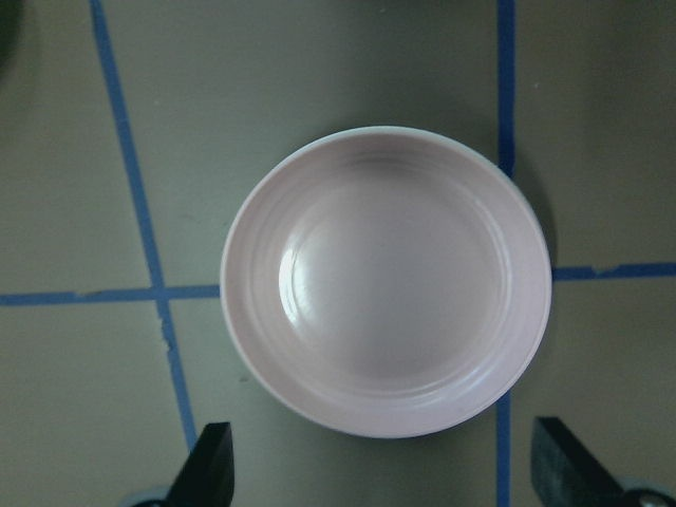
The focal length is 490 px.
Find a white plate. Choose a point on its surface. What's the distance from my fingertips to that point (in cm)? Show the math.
Where the fingertips would meet: pixel (378, 431), depth ≈ 16.0 cm
White plate: pixel (386, 275), depth ≈ 32.9 cm
Ahead = object depth - fingertip depth = 32.9 - 16.0 = 16.9 cm
Right of the fingertips ≈ 1.8 cm
Down from the fingertips ≈ -4.4 cm
Straight-line distance = sqrt(ahead^2 + right^2 + down^2) = sqrt(16.9^2 + 1.8^2 + (-4.4)^2) = 17.6 cm
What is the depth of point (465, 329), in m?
0.334
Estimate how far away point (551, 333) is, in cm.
33.6
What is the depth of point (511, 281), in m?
0.314
